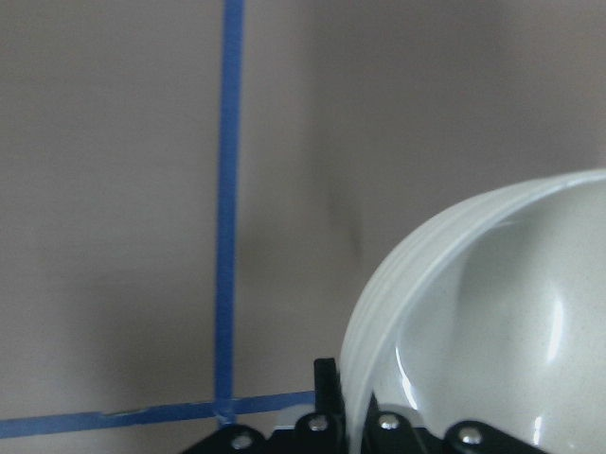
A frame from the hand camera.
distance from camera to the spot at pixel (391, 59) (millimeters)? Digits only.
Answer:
234
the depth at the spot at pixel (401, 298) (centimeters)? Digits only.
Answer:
11.9
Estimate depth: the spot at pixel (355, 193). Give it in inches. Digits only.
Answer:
9.5
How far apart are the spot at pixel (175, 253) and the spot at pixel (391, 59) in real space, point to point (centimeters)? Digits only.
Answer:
15.3
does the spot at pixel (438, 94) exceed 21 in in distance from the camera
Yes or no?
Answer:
no
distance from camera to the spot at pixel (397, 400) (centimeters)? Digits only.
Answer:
19.4
